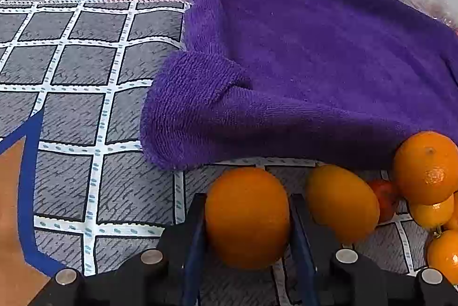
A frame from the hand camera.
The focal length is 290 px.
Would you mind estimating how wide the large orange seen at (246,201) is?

roughly 0.029 m

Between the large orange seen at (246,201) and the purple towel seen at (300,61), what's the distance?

roughly 0.135 m

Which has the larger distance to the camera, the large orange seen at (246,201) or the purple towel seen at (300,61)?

the purple towel

